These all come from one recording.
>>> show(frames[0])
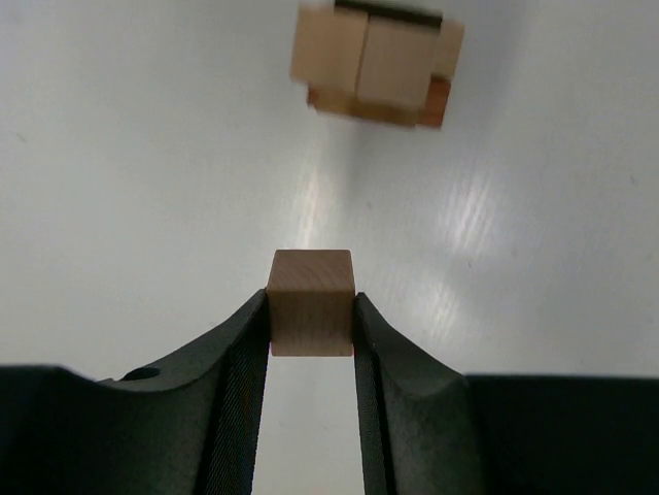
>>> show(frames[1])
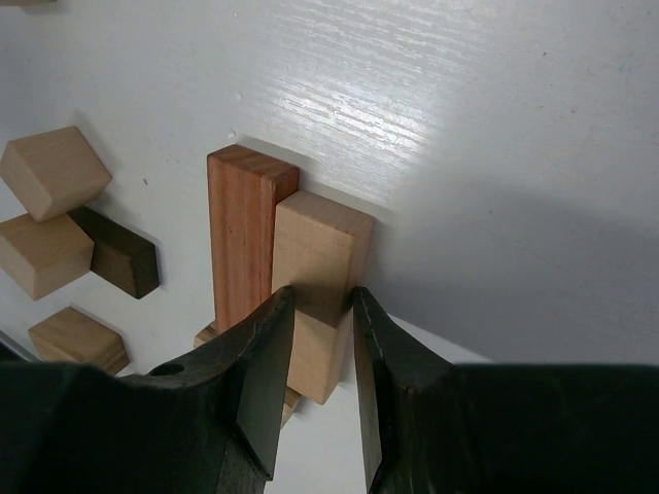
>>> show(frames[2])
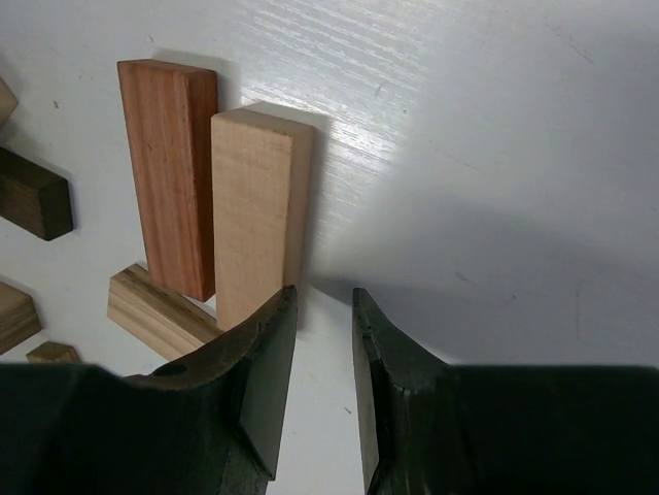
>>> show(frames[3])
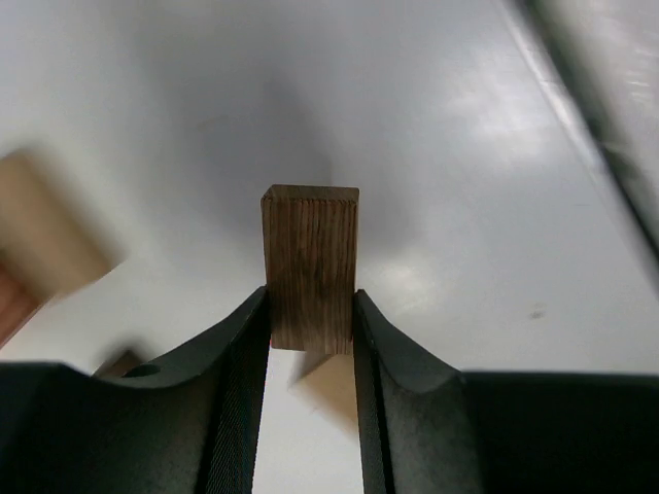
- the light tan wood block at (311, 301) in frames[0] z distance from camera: 0.13 meters
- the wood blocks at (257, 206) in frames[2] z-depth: 0.13 meters
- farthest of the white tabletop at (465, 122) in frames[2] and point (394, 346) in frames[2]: The white tabletop at (465, 122) in frames[2]
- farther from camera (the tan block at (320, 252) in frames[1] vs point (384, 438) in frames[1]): The tan block at (320, 252) in frames[1]
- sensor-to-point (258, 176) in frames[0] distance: 0.30 meters
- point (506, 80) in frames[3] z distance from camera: 0.15 meters
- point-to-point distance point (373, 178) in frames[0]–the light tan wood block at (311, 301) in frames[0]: 0.17 meters
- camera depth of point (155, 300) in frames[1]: 0.23 meters
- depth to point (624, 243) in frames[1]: 0.10 meters
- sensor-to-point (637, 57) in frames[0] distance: 0.25 meters
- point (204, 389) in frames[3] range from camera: 0.07 meters
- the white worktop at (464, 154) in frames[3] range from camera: 0.16 meters
